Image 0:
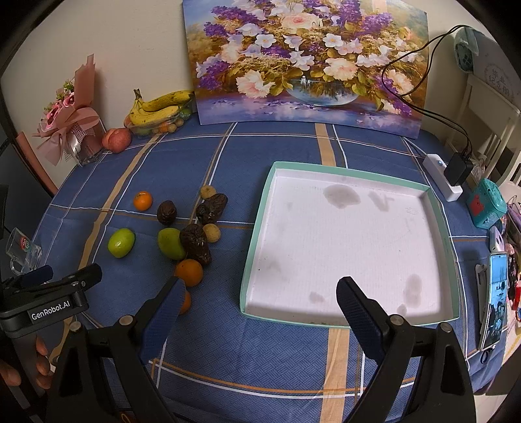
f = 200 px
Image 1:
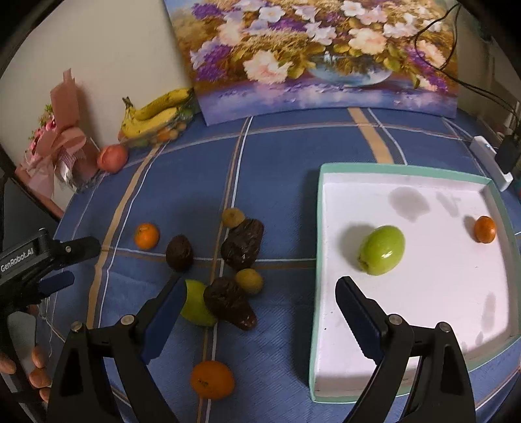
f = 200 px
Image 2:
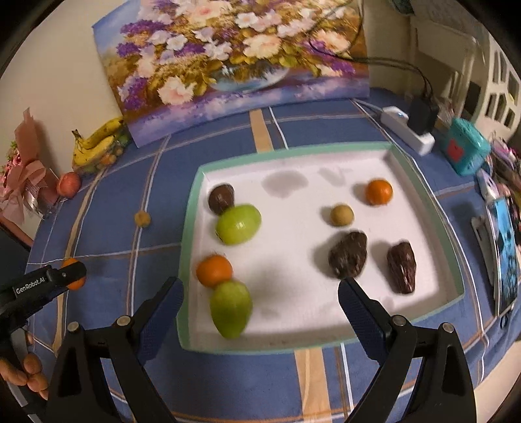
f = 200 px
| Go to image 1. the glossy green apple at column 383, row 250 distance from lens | 5.4 in |
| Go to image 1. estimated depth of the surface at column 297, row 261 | 7.5 in |
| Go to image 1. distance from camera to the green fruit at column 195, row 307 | 6.2 in |
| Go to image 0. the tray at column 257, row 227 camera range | 9.7 in |
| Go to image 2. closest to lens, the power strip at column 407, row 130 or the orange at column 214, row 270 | the orange |
